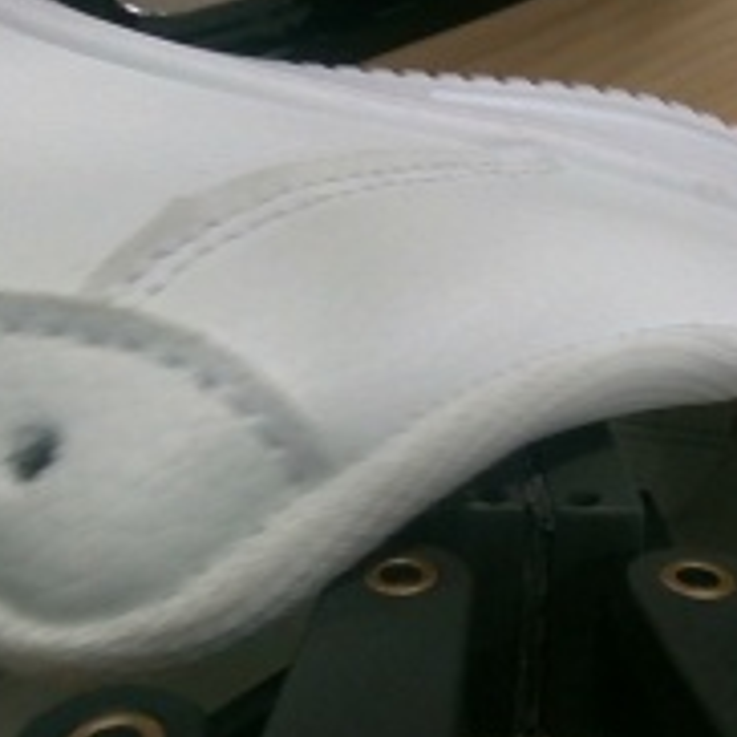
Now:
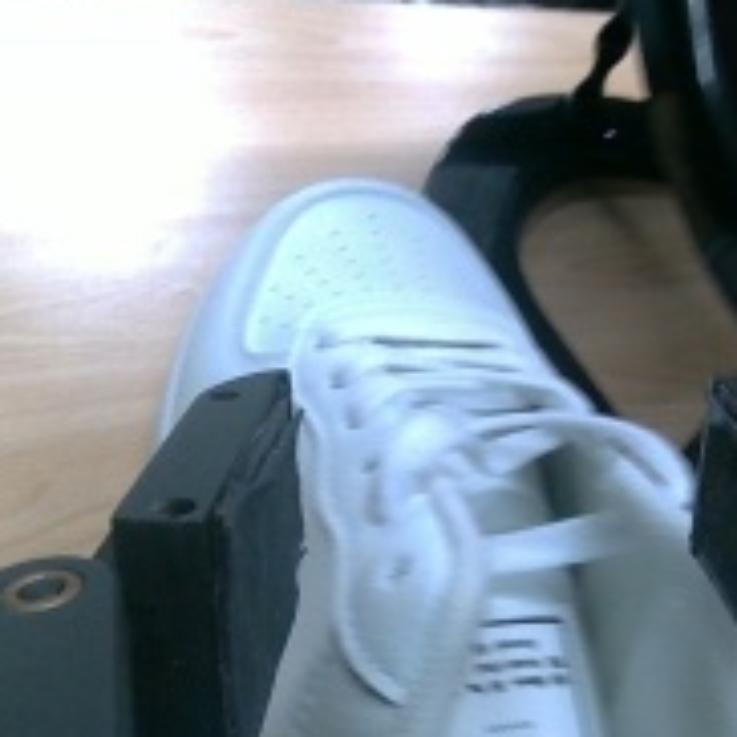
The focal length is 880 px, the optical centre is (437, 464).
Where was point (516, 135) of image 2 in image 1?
out of view
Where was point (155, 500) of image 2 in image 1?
on the gripper
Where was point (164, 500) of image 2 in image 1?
on the gripper
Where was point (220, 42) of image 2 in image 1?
out of view
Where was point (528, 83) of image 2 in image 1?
out of view
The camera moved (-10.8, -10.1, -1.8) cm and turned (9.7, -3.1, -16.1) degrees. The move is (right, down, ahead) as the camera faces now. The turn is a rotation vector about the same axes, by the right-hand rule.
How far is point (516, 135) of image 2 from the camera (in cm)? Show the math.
Match in image 1: out of view, so can't triangulate
Depth ≈ 37.5 cm
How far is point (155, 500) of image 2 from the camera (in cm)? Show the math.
Match in image 1: it moves with the camera, so can't triangulate
Depth ≈ 7.9 cm
